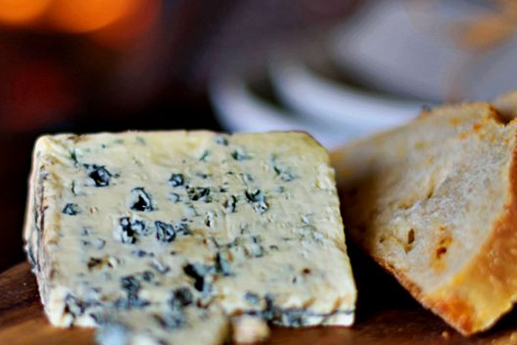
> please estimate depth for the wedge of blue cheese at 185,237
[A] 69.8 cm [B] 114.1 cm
A
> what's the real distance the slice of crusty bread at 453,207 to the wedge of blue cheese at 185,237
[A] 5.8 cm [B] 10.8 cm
B
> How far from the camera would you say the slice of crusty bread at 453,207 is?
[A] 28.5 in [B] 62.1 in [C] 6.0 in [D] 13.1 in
A
